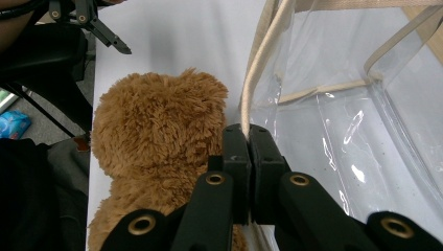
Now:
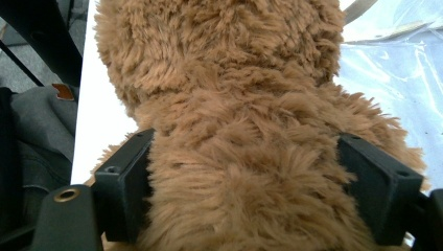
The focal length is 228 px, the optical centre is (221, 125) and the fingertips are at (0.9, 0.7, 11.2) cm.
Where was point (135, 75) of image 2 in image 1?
[109, 168]
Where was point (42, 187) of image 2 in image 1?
[71, 217]
